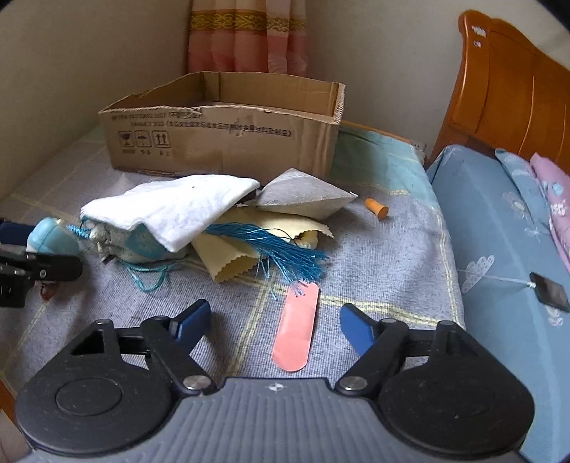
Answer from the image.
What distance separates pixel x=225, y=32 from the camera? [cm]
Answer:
55.4
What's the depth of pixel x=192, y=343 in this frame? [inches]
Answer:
4.2
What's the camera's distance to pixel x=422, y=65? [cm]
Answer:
78.3
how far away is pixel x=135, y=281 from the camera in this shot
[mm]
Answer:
170
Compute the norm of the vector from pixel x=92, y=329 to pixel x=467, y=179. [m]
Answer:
0.899
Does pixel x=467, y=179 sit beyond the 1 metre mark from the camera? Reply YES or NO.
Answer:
NO
